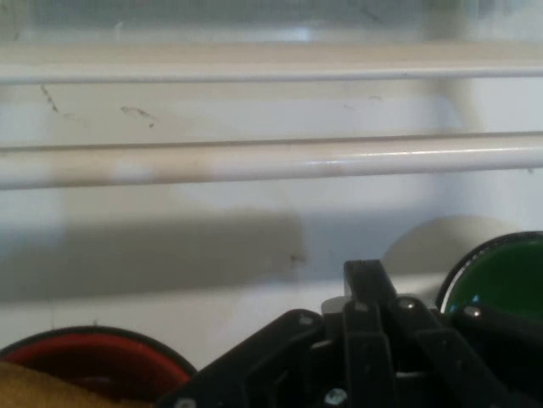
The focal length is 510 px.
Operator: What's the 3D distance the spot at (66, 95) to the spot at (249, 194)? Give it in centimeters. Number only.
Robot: 14.5
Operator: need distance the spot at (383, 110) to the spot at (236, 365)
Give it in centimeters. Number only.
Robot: 30.1
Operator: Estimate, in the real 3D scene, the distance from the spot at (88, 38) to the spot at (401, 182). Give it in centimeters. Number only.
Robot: 24.2
